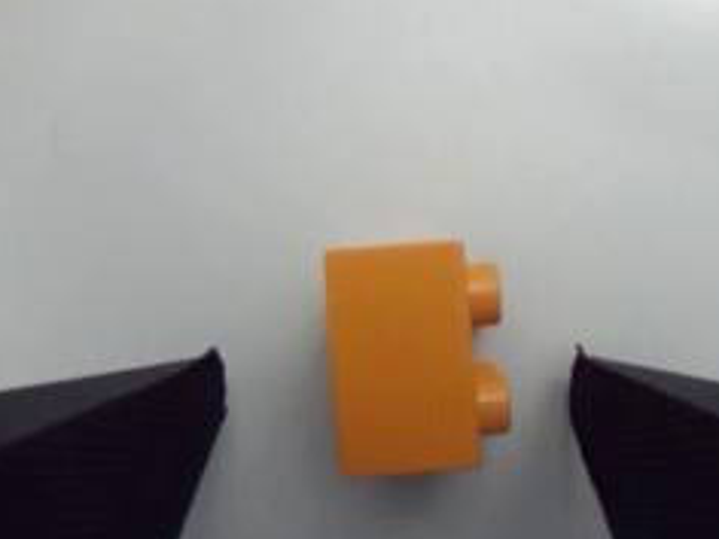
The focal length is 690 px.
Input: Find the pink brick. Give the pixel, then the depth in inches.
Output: Pink brick not found.
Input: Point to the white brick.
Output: Not in this picture.
Input: Can you see a small orange plastic duplo brick?
Output: Yes.
